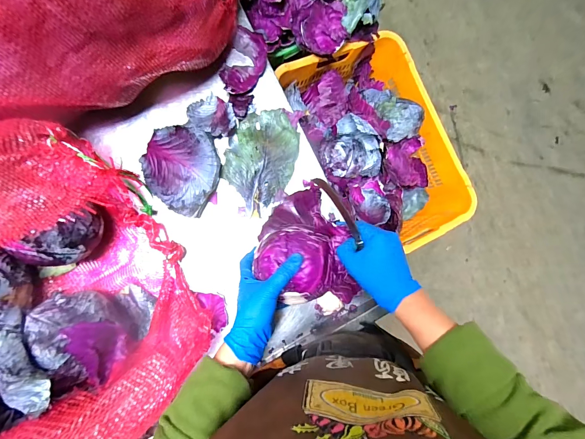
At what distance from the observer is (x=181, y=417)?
320mm

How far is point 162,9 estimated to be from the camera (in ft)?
1.252

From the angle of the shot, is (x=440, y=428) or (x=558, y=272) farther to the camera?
(x=558, y=272)

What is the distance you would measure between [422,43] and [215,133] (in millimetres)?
1447

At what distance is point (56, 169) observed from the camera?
1.272 ft

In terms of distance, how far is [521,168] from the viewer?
60.68 inches

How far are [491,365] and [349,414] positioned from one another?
0.573ft

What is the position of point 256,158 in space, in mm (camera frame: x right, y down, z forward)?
(-63, -107, 510)

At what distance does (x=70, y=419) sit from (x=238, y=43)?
633 millimetres

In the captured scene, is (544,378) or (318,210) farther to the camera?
(544,378)

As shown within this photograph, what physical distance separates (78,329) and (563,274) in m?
2.142

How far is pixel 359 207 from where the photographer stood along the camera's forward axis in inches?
34.75

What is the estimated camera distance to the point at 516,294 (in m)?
1.605

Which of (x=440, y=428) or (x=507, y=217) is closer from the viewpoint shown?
(x=440, y=428)

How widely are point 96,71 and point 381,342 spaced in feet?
1.881

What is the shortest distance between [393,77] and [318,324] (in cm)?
78.6

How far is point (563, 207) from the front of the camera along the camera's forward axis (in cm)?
155.6

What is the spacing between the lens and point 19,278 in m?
0.427

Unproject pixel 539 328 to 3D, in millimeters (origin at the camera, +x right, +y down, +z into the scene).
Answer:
(1281, 564, 1503)

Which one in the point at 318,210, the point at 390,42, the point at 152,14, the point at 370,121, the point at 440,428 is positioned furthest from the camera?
the point at 390,42

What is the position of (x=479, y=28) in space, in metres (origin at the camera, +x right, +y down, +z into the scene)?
(0.996, -1.019, 1.544)

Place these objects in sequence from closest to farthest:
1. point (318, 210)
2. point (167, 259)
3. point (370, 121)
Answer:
point (167, 259), point (318, 210), point (370, 121)

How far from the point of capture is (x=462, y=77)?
1.498m
